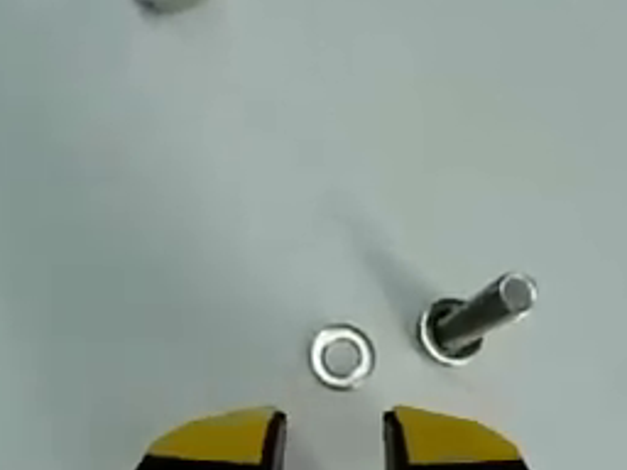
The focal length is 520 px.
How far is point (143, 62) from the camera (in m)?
0.191
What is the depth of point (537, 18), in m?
0.207
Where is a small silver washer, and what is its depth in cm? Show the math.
Pixel: (339, 334)
Edges: (309, 356), (373, 356)
Size in the image = 373 - 309 = 64 px
True size ≈ 1.9 cm
Depth = focal length × true size / size in the image = 520 × 1.9 / 64 = 15.4 cm
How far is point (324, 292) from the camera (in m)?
0.155
